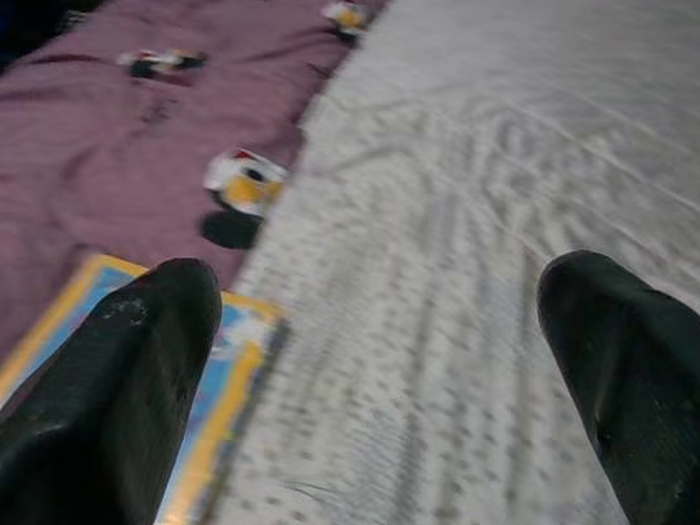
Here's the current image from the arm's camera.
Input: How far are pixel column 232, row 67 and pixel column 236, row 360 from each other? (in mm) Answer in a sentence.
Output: Measured point to point, pixel column 232, row 67 and pixel column 236, row 360 are 479 mm apart.
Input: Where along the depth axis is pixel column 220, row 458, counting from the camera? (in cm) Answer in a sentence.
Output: Along the camera's viewing axis, pixel column 220, row 458 is 34.7 cm out.
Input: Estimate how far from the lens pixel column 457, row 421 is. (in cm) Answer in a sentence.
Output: From the viewpoint of this photo, pixel column 457, row 421 is 37.3 cm away.
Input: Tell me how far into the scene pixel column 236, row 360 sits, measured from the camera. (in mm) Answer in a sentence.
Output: From the lens, pixel column 236, row 360 is about 390 mm away.
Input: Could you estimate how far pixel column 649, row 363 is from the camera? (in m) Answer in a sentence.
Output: Along the camera's viewing axis, pixel column 649, row 363 is 0.070 m out.
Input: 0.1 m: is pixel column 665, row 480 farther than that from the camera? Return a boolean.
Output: false
